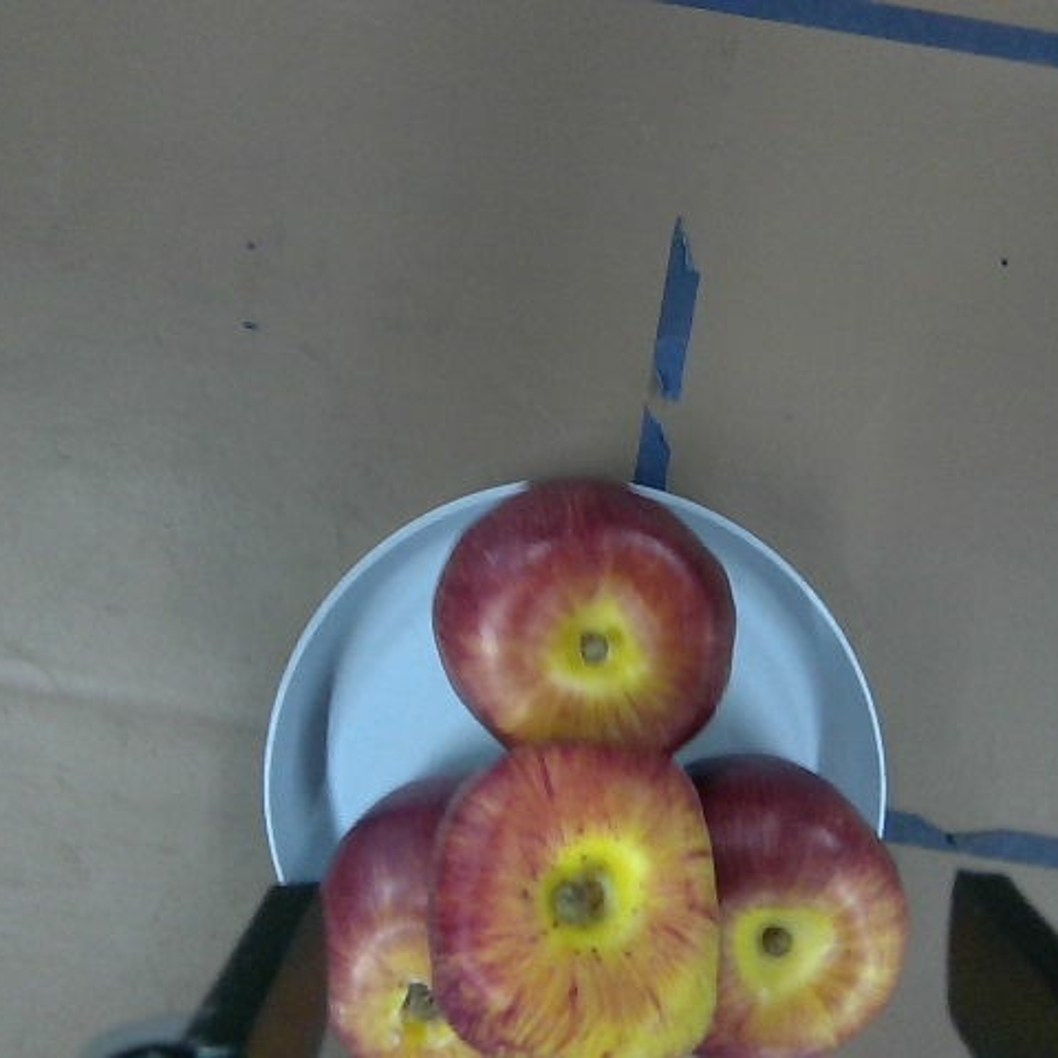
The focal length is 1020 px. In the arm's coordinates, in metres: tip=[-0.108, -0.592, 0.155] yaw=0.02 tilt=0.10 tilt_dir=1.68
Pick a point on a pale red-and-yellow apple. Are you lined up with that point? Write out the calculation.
Pale red-and-yellow apple: at (812, 904)
Going straight down, the gripper lands at: (620, 824)
Error right in the picture ≈ 0.047 m
Error up in the picture ≈ -0.034 m
Picture right, in the arm's axes = (cos(yaw), sin(yaw)) = (cos(0.02), sin(0.02)) = (1.000, 0.020)
Picture up, in the arm's axes = (-sin(yaw), cos(yaw)) = (-0.020, 1.000)
Move = error right × picture right + error up × picture up = 0.047 × (1.000, 0.020) + (-0.034) × (-0.020, 1.000) = (0.048, -0.033) m
New position = tip + move = (-0.108, -0.592) + (0.048, -0.033) = (-0.060, -0.625) m
Distance to move = √(0.048² + (-0.033)²) = 0.058 m
Lined up (within 0.02 m)? 0.058 ≥ 0.02, so no
